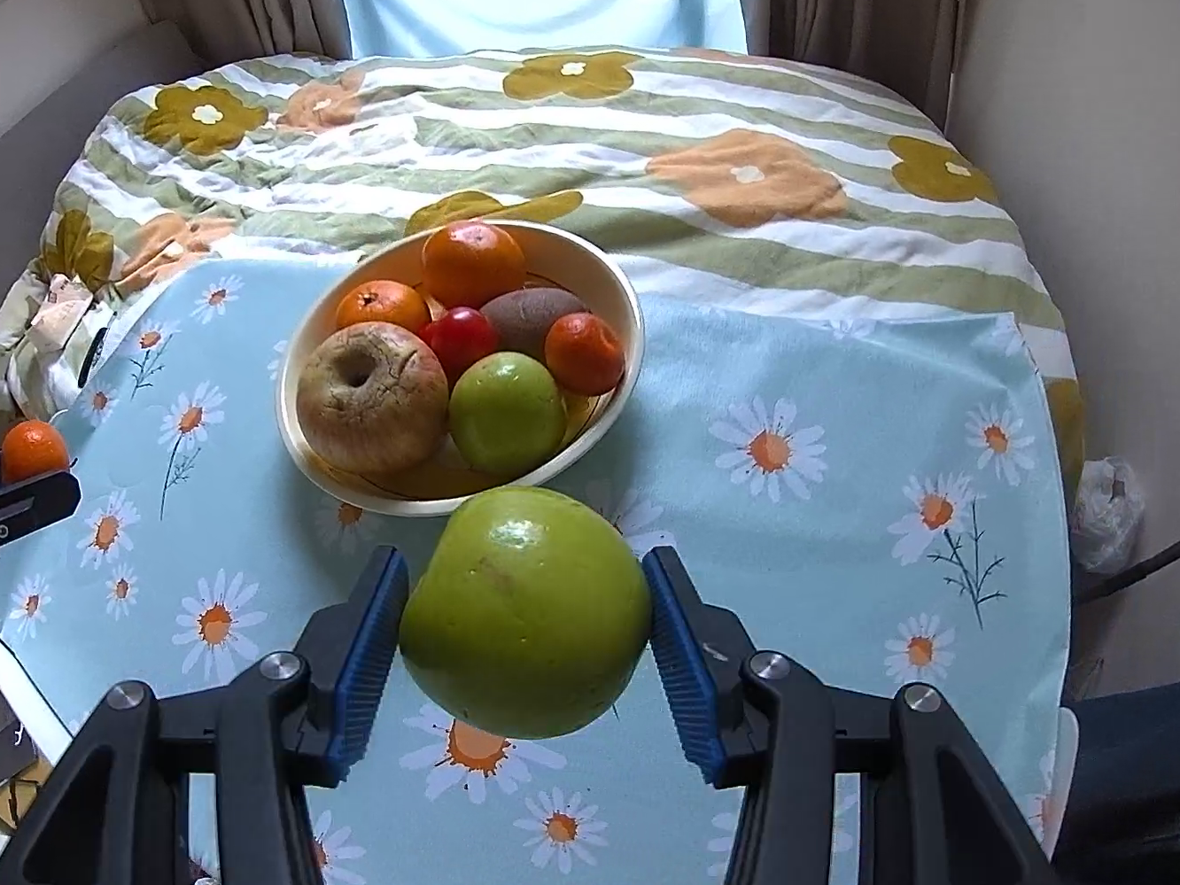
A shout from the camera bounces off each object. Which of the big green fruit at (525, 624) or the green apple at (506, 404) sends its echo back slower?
the green apple
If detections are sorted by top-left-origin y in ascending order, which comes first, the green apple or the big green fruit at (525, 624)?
the green apple
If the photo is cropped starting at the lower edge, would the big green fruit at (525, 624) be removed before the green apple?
yes
